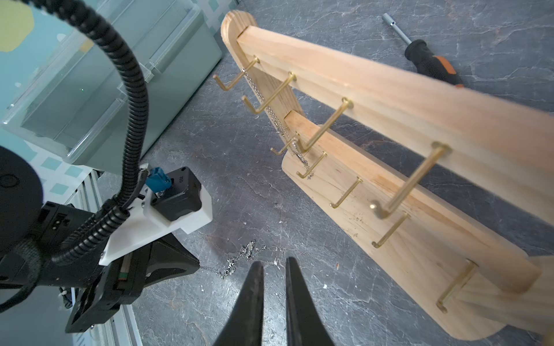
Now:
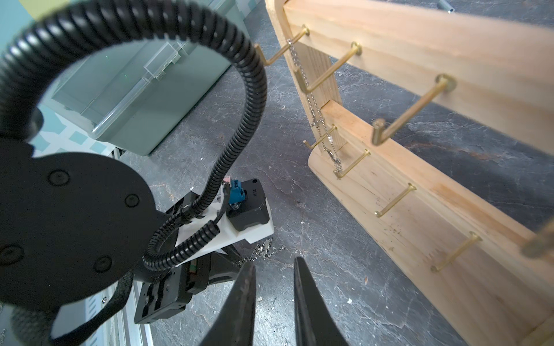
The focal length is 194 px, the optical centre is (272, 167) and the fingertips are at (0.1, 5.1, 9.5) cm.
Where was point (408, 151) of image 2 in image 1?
[354, 150]
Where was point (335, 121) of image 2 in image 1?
[296, 128]
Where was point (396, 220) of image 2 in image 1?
[357, 210]
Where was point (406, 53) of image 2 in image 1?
[321, 82]
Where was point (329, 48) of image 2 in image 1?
[275, 73]
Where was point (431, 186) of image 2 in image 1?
[371, 177]
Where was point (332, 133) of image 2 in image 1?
[297, 138]
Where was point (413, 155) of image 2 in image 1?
[358, 153]
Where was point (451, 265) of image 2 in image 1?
[402, 242]
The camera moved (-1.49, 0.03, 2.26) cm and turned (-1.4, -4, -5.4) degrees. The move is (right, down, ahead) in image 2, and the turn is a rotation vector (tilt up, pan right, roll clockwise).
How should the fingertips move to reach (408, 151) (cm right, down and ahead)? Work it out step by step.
Match in image 1: (354, 150)
Lens distortion: small
With the camera's turn undone = (354, 150) rotated by (1.4, 4, 5.4) degrees = (372, 153)
Parallax in x = 372 - 408 = -36 px
Pixels from centre = 372 - 272 = 100 px
Depth = (focal length * move right - pixels from centre * move ahead) / parallax = (194 * (-1.49) - 100 * 2.26) / (-36) = (-289.06 - 226) / (-36) = -515.06 / (-36) = 14.3 cm
Right of the camera = (x - centre x) * depth / focal length = (408 - 272) * 14.3 / 194 = 10.0 cm
Down from the camera = (y - centre y) * depth / focal length = (151 - 167) * 14.3 / 194 = -1.2 cm
Offset = (right, down, depth) - fingertips = (10.0, -1.2, 14.3) - (0.1, 5.1, 9.5) = (9.9, -6.3, 4.8) cm
Between the fingers? no
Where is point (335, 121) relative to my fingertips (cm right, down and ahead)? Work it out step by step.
Match in image 1: (296, 128)
Lens distortion: small
With the camera's turn undone = (296, 128) rotated by (1.4, 4, 5.4) degrees = (314, 126)
Parallax in x = 314 - 335 = -21 px
Pixels from centre = 314 - 272 = 42 px
Depth = (focal length * move right - pixels from centre * move ahead) / parallax = (194 * (-1.49) - 42 * 2.26) / (-21) = (-289.06 - 94.92) / (-21) = -383.98 / (-21) = 18.3 cm
Right of the camera ≈ 5.9 cm
Down from the camera ≈ -4.1 cm
Offset = (right, down, depth) - fingertips = (5.9, -4.1, 18.3) - (0.1, 5.1, 9.5) = (5.8, -9.2, 8.8) cm
Between the fingers? no
